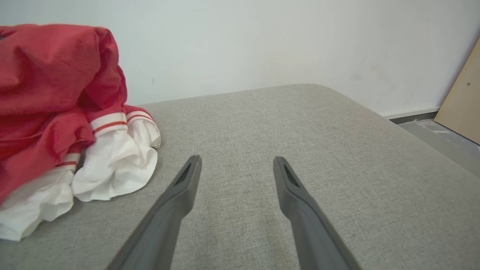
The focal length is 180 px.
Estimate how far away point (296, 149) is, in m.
0.227
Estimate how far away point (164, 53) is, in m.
0.518
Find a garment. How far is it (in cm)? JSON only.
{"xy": [45, 74], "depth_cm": 13.8}
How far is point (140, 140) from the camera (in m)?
0.199
